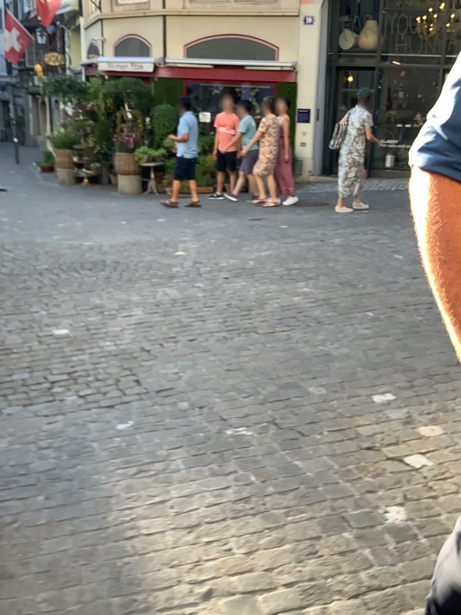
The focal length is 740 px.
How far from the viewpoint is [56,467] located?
2959 mm

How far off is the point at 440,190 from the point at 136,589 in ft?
5.34

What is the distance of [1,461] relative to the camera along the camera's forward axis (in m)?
3.04

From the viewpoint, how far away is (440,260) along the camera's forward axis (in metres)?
0.94

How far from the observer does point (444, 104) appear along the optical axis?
93 centimetres

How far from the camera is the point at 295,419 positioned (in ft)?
11.0

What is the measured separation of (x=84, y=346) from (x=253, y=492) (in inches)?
85.7

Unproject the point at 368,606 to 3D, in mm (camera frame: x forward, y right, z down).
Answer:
(2029, 381, 829)

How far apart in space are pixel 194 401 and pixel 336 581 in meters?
1.58

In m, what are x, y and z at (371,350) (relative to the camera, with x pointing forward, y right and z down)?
(4.31, 0.82, 0.25)

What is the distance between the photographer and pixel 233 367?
4.08 metres

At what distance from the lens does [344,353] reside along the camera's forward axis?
4.26 meters

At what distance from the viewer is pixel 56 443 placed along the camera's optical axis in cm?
320

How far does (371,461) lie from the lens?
2.91m

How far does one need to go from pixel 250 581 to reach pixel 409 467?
96cm

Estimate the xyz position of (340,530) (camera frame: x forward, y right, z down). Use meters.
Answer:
(2.42, 0.36, 0.73)
